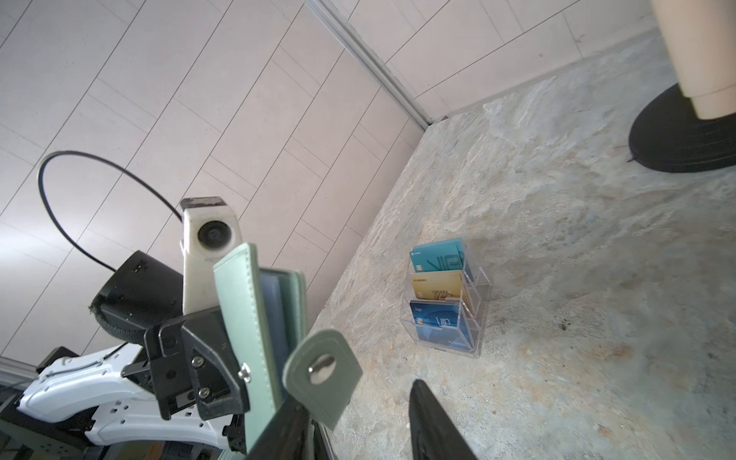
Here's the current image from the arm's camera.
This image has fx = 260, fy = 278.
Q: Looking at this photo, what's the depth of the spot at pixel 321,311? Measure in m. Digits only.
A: 0.721
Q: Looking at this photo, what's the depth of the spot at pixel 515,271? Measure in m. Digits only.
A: 0.332
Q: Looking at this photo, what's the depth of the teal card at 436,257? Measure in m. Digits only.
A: 0.367
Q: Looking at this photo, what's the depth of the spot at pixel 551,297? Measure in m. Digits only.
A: 0.285
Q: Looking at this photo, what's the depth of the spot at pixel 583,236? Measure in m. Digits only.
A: 0.290
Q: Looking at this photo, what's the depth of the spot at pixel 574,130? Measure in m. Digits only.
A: 0.365
